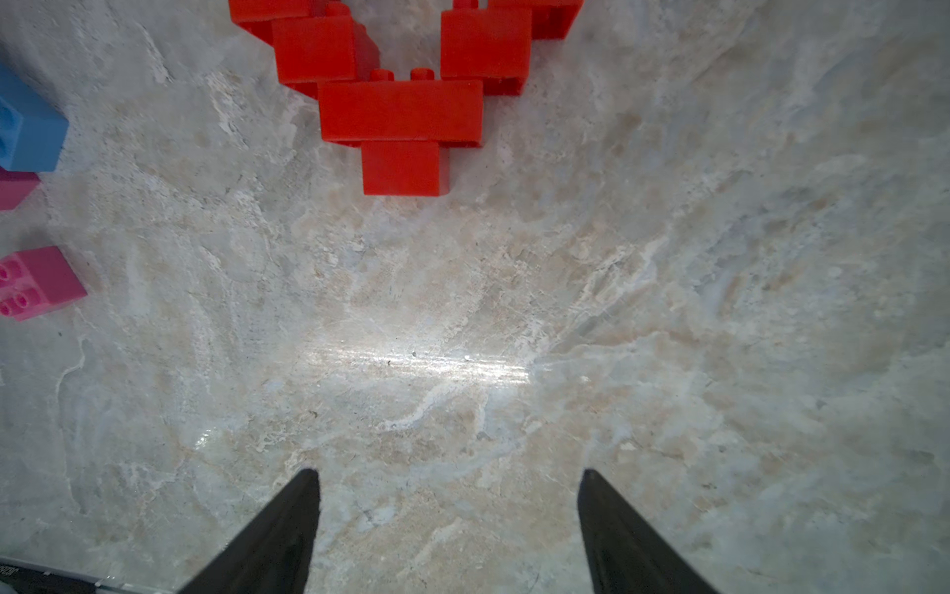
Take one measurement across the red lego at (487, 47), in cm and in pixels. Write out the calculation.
Actual size ≈ 3.3 cm
Edge pixels: (441, 45), (530, 50)
Size in pixels = sqrt((530 - 441)^2 + (50 - 45)^2) = 89 px
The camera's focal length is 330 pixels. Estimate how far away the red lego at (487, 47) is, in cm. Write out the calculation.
Distance from the camera = focal length * actual size / size in pixels = 330 * 3.3 / 89 = 12.2 cm
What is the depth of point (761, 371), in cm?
17.0
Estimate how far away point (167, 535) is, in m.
0.270
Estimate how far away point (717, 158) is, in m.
0.146
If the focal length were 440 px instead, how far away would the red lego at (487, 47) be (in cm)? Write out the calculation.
Distance from the camera = focal length * actual size / size in pixels = 440 * 3.3 / 89 = 16.3 cm
